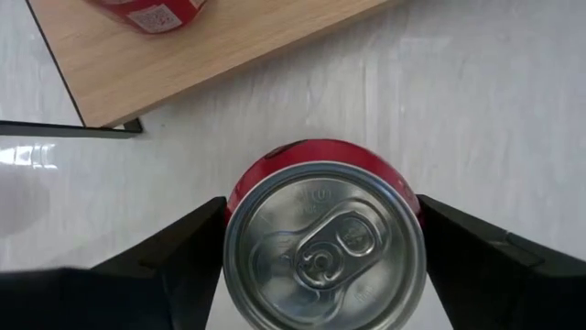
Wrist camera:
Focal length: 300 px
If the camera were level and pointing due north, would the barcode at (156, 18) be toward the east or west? West.
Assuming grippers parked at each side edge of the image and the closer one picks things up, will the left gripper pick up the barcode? Yes.
